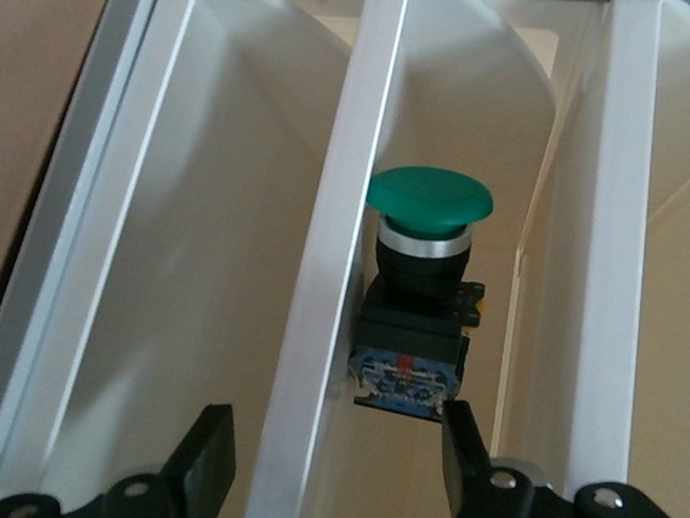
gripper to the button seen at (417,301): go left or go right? right
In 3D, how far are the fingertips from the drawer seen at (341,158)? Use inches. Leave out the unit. 3.2
